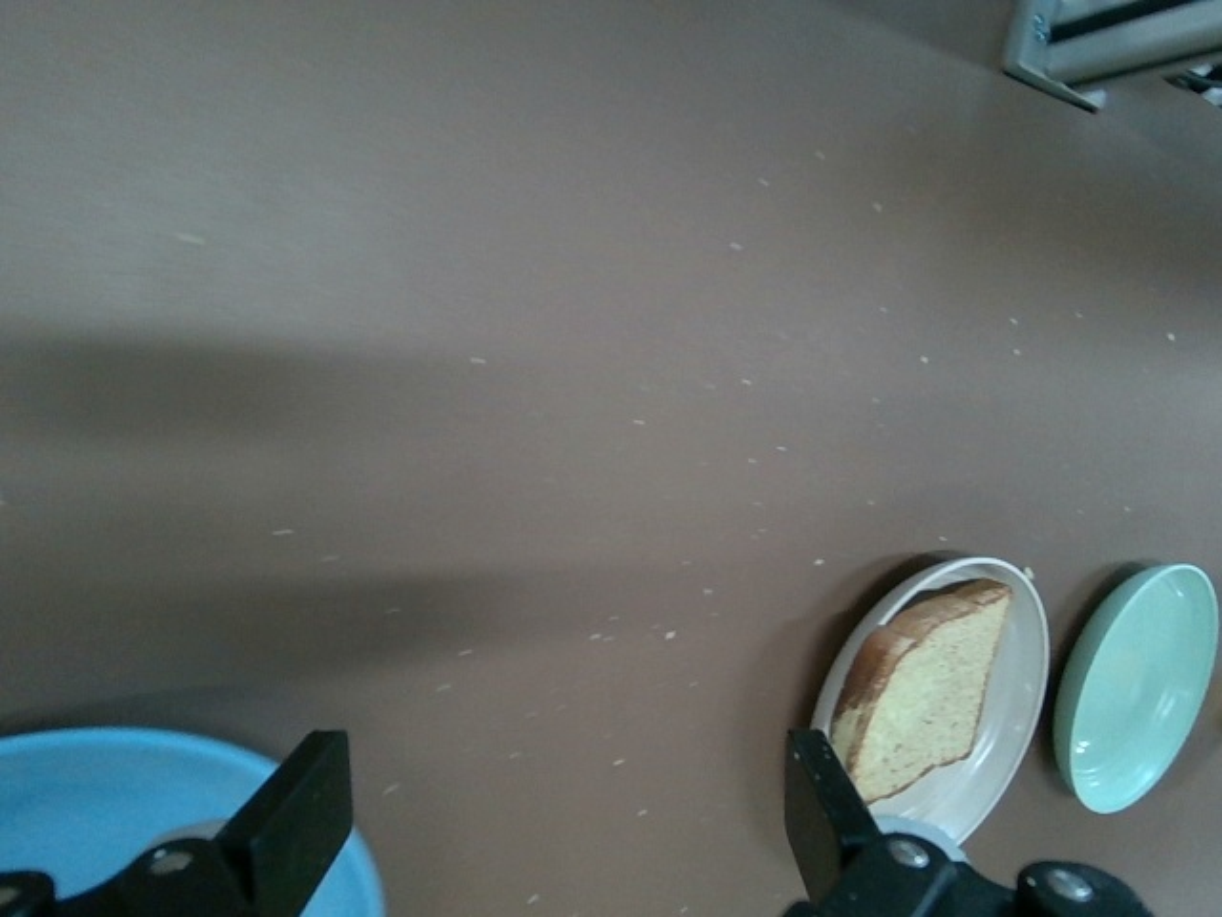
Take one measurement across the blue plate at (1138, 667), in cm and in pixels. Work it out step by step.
True size ≈ 19.5 cm
Opposite edges: (1086, 805), (1182, 564)
Apparent size = √((1182 - 1086)² + (805 - 564)²) = 259 px
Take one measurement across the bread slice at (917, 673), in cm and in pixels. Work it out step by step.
True size ≈ 11.7 cm
Opposite edges: (887, 796), (937, 596)
Apparent size = √((937 - 887)² + (796 - 596)²) = 206 px
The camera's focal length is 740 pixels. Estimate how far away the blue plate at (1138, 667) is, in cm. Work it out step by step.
Distance = focal length · true size / apparent size = 740 · 19.5 / 259 = 55.7 cm
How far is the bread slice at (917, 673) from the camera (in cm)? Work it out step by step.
Distance = focal length · true size / apparent size = 740 · 11.7 / 206 = 42.0 cm
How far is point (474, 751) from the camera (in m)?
0.305
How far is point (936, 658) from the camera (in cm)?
39.5
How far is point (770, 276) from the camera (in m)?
0.331
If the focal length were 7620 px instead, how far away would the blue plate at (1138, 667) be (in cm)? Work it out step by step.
Distance = focal length · true size / apparent size = 7620 · 19.5 / 259 = 573.7 cm
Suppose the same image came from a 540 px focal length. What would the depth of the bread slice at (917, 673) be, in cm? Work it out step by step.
Distance = focal length · true size / apparent size = 540 · 11.7 / 206 = 30.7 cm
